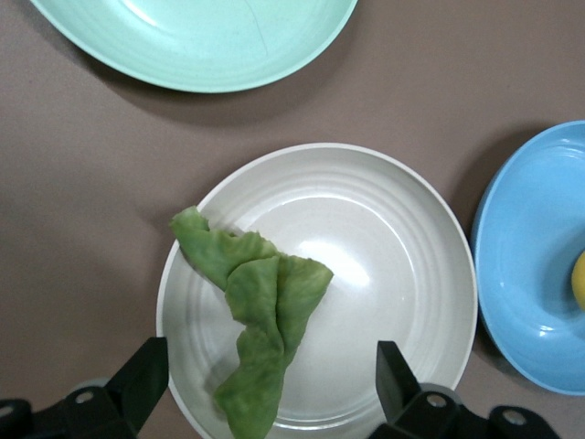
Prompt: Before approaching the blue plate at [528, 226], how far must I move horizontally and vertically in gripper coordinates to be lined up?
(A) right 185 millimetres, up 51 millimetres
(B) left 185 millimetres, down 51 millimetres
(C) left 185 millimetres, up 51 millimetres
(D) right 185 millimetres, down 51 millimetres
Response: (A) right 185 millimetres, up 51 millimetres

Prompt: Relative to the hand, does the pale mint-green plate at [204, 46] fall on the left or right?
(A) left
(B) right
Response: (A) left

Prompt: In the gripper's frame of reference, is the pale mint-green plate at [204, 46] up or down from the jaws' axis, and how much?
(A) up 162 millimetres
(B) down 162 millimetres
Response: (A) up 162 millimetres

